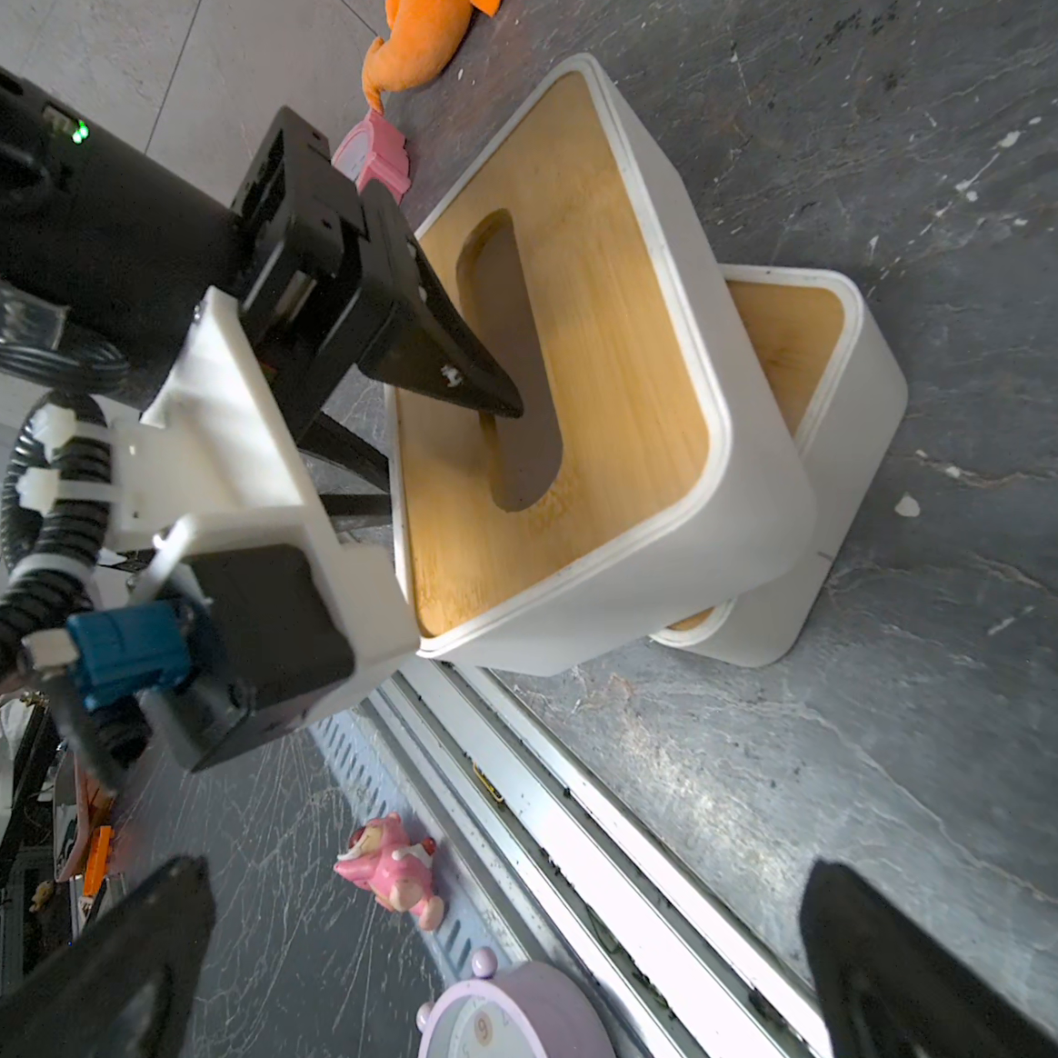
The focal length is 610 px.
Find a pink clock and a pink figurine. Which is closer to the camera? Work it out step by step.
Pink clock: pixel (513, 1029), depth ~ 24.2 cm
Pink figurine: pixel (379, 863), depth ~ 31.6 cm
Compare the depths: 24.2 < 31.6
Closer: pink clock
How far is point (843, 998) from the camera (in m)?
0.089
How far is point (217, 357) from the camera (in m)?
0.142
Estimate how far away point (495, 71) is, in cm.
50.0
